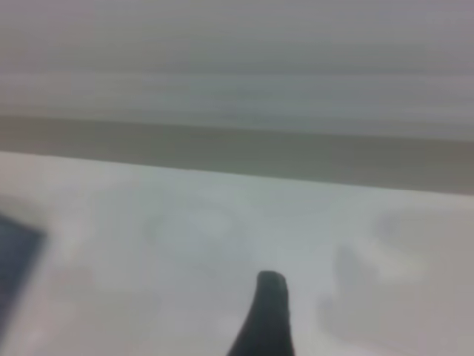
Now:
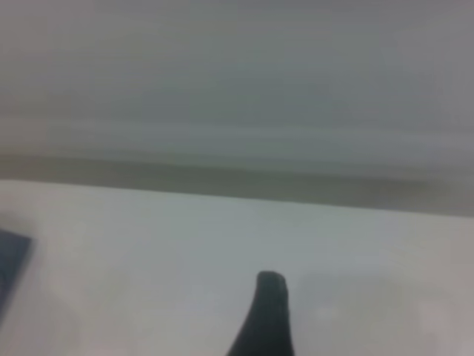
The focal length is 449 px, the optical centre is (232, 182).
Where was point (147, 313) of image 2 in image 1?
[193, 338]
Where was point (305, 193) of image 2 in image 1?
[414, 171]
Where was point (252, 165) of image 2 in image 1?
[339, 132]
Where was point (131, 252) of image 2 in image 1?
[174, 253]
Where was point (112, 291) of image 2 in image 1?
[150, 305]
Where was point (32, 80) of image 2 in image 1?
[35, 20]
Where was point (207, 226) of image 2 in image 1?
[276, 222]
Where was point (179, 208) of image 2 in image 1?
[238, 196]
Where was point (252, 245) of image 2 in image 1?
[340, 253]
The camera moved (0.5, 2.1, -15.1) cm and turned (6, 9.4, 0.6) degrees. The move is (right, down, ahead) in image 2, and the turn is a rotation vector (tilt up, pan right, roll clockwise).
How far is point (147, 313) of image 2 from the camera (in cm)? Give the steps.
Same point in image 1: (193, 338)
Lens distortion: small
With the camera's turn undone = (193, 338) rotated by (-6, -9.4, -0.6) degrees = (115, 399)
Disparity in y = 399 - 313 = 86 px
Pixels from centre = 399 - 182 = 217 px
Depth = (focal length * move down - pixels from centre * move ahead) / disparity = (449 * 2.1 - 217 * (-15.1)) / 86 = (942.9 - (-3276.7)) / 86 = 4219.6 / 86 = 49.1 cm
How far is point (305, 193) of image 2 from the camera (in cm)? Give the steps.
Same point in image 1: (414, 171)
Lens distortion: small
With the camera's turn undone = (414, 171) rotated by (-6, -9.4, -0.6) degrees = (333, 216)
Disparity in x = 333 - 305 = 28 px
Pixels from centre = 333 - 232 = 101 px
Depth = (focal length * move right - pixels from centre * move ahead) / disparity = (449 * 0.5 - 101 * (-15.1)) / 28 = (224.5 - (-1525.1)) / 28 = 1749.6 / 28 = 62.5 cm
